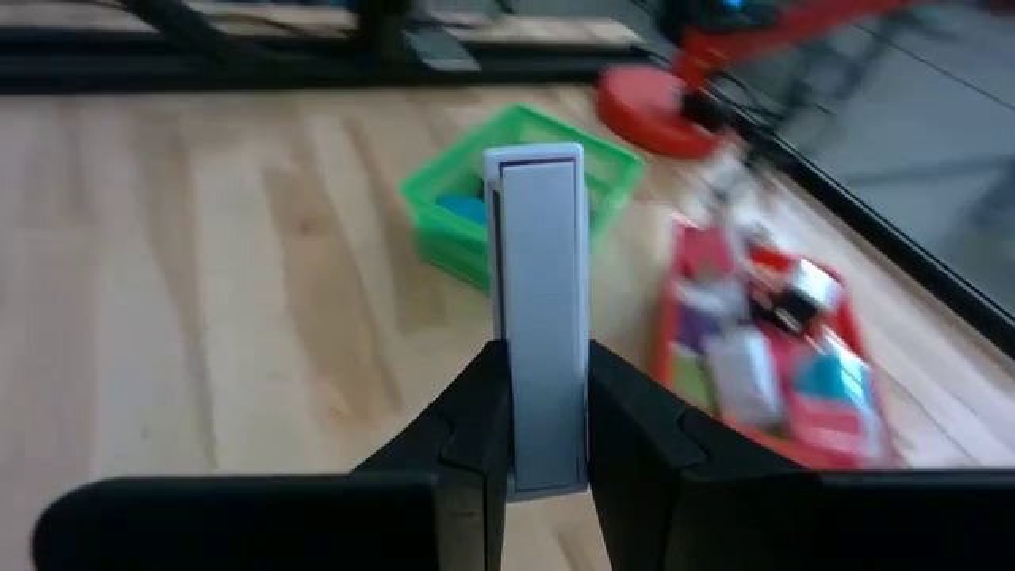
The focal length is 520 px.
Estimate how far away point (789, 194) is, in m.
0.504
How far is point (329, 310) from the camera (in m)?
0.299
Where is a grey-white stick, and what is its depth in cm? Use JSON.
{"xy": [535, 319], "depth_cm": 8.9}
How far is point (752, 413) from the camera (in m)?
0.253
